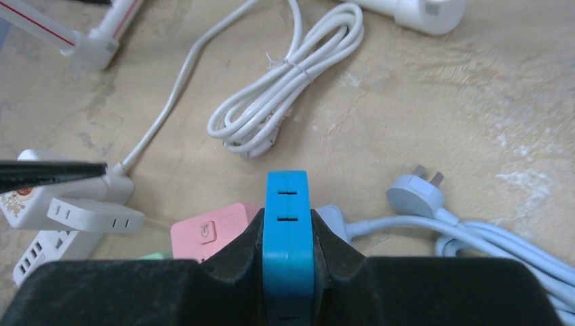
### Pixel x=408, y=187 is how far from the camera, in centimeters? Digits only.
20.1

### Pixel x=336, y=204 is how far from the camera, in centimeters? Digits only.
24.9

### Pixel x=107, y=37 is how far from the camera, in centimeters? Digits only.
37.5

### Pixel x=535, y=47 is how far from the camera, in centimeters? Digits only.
22.6

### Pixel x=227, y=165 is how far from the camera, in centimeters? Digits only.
29.5

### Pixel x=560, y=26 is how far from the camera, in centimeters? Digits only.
22.3

